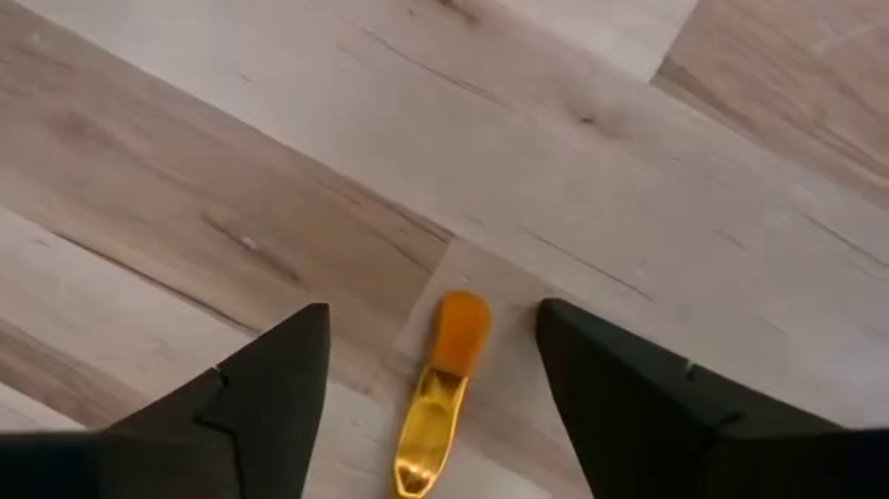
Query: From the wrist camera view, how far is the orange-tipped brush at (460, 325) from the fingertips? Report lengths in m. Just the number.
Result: 0.007
